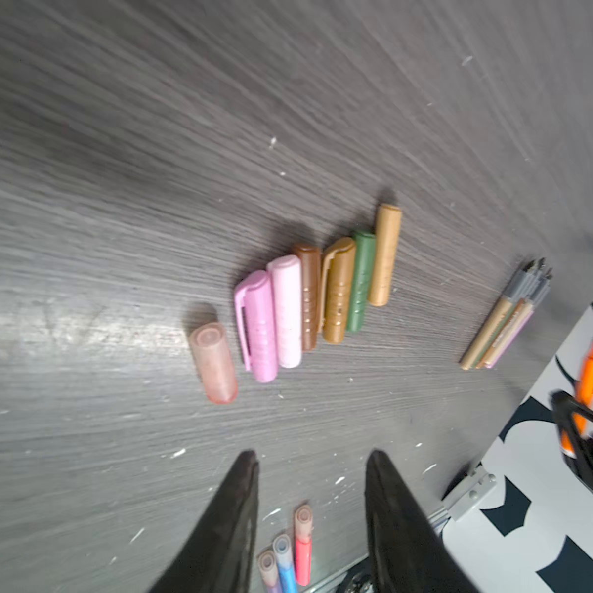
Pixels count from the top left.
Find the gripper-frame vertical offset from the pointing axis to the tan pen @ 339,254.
up by 27 mm
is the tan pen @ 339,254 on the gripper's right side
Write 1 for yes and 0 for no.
1
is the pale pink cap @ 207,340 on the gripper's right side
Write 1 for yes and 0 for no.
0
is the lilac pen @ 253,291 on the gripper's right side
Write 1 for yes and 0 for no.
0
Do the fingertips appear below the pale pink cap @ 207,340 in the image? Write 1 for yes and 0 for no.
1
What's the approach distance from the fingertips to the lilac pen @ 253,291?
~65 mm
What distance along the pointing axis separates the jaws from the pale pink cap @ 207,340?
~57 mm
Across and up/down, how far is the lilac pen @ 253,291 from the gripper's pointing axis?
left by 23 mm, up by 21 mm
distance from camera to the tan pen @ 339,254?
~163 mm
